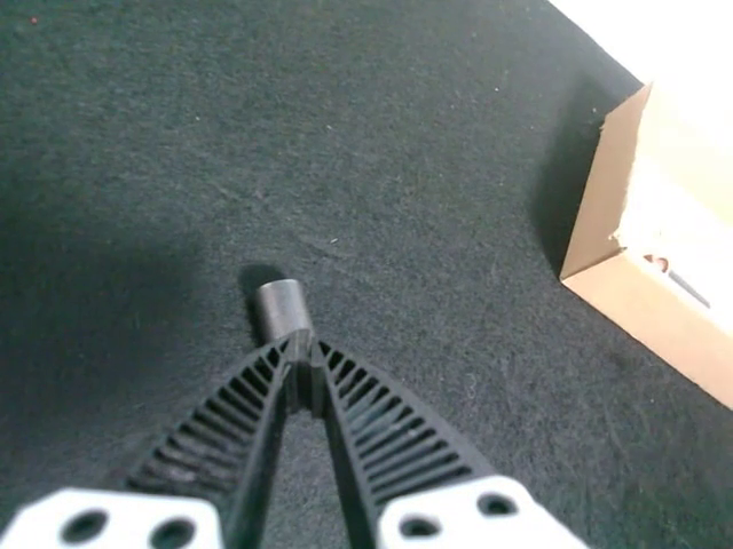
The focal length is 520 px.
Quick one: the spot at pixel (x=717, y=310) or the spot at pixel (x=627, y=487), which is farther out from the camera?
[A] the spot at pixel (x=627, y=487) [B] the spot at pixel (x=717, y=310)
[B] the spot at pixel (x=717, y=310)
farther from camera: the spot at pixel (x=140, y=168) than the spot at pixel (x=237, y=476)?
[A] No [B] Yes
[B] Yes
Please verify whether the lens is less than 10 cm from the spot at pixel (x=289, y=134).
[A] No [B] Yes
[A] No
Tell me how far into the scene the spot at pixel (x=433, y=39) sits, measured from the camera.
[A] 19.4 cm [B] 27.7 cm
[B] 27.7 cm
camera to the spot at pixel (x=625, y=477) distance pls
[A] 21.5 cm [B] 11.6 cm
[A] 21.5 cm
